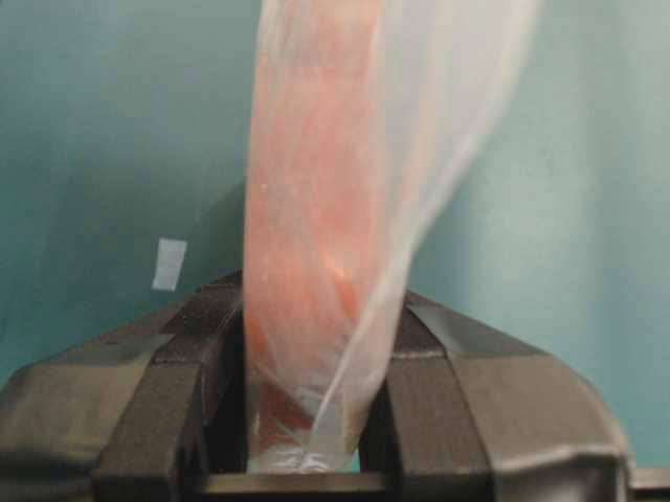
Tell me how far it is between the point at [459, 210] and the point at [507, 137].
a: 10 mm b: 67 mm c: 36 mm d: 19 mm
c
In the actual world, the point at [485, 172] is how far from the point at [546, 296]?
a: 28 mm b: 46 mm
b
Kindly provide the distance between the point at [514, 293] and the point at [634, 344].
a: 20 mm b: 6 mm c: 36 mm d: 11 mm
c
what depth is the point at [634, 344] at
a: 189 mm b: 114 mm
a
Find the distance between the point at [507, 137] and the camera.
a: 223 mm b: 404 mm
a
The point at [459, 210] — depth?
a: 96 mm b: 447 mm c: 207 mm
c
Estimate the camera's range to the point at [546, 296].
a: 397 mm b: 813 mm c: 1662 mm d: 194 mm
d
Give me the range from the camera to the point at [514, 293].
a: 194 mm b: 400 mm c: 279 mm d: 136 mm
a
